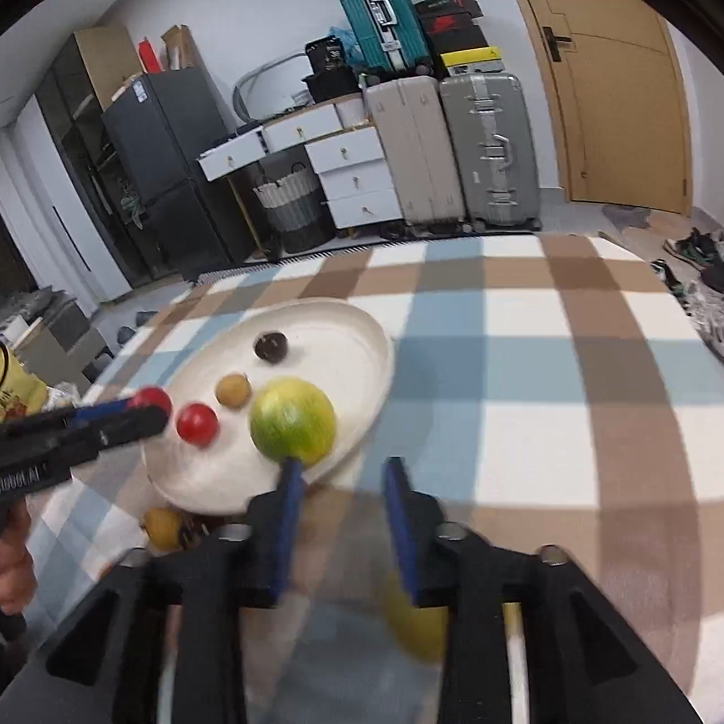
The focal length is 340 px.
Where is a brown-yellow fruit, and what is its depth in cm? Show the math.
Location: (234, 390)
Opposite edges: (233, 373), (233, 409)
Span in the image = 409 - 373 = 36 px
Real span ≈ 3.0 cm
Distance = focal length * real span / span in the image = 340 * 3.0 / 36 = 28.3 cm
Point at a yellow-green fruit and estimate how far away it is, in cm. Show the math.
Location: (293, 416)
Opposite edges: (250, 413), (335, 428)
Span in the image = sqrt((335 - 250)^2 + (428 - 413)^2) = 86 px
Real span ≈ 5.1 cm
Distance = focal length * real span / span in the image = 340 * 5.1 / 86 = 20.2 cm
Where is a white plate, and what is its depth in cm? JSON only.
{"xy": [340, 348], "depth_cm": 29.8}
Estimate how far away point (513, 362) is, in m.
0.23
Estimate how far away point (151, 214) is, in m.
2.05
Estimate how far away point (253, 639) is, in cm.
14.7
